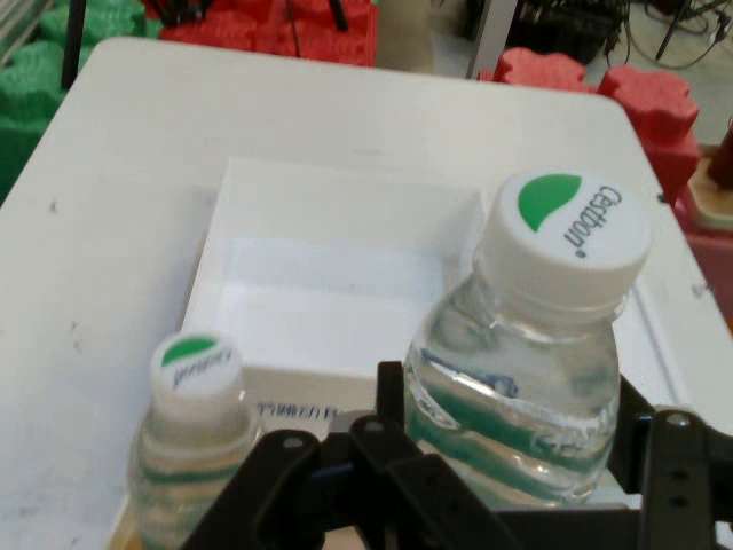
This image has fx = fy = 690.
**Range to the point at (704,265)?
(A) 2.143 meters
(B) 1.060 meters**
B

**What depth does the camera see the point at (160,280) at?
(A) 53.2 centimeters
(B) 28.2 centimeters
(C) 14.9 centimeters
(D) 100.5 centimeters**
A

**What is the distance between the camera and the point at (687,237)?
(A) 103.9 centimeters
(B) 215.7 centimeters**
A

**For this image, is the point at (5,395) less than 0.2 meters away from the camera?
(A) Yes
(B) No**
B

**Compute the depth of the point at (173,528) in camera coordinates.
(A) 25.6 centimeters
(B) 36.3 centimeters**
A

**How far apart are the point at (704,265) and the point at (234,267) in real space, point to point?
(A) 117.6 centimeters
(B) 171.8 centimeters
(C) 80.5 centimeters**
C

